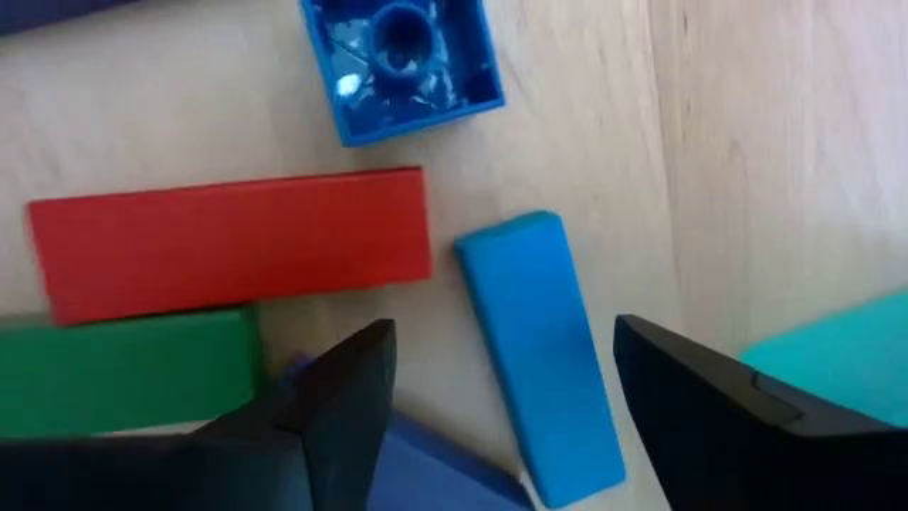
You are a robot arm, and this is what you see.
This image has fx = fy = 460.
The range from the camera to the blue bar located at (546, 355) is 10.9cm.
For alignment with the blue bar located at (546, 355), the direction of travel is right.
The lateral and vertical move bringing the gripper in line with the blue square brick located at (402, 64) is 2.1cm to the left and 5.9cm up.
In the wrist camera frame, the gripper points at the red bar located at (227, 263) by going up.
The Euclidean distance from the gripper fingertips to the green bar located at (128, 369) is 8.0cm.
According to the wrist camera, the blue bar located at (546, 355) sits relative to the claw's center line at 0.4cm down.
